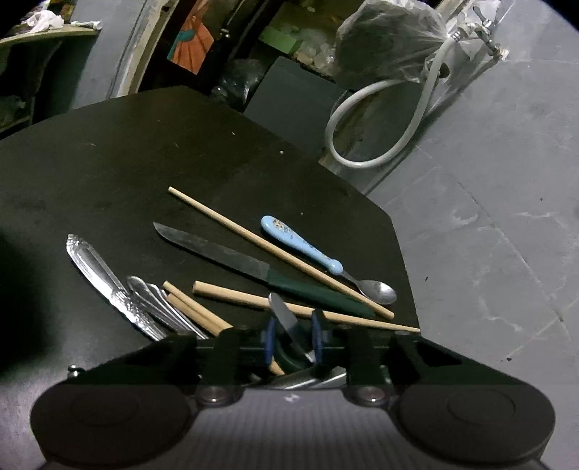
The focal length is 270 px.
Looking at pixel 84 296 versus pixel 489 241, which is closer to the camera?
pixel 84 296

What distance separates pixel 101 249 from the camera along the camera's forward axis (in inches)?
5.66

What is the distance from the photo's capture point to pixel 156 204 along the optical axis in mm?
199

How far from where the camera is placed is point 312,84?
92.1 centimetres

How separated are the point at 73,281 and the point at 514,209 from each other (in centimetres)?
41.0

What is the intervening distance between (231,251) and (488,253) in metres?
0.277

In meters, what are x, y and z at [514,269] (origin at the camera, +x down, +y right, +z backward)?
(0.017, 0.225, -0.206)

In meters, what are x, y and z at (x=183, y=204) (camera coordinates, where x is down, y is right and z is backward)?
(-0.042, -0.096, -0.218)

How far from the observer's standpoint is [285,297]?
0.210 m

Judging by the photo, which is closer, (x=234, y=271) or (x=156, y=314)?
(x=156, y=314)

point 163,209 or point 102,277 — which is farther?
point 163,209

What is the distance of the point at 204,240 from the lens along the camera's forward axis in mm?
203

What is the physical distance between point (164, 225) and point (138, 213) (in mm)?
24

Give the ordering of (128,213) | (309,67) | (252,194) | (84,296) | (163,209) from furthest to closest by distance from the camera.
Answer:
(309,67) → (252,194) → (163,209) → (128,213) → (84,296)

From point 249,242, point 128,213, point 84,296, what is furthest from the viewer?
point 249,242

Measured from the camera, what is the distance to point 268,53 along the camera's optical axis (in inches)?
59.20

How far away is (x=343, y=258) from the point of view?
0.305 meters

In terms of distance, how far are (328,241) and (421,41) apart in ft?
1.612

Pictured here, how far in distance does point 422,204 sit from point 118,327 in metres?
0.475

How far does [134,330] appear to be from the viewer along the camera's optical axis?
126mm

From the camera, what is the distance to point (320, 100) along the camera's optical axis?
949 millimetres

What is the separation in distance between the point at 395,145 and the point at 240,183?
0.463 meters

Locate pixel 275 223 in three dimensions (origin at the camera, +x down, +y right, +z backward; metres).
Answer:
(-0.028, -0.017, -0.252)
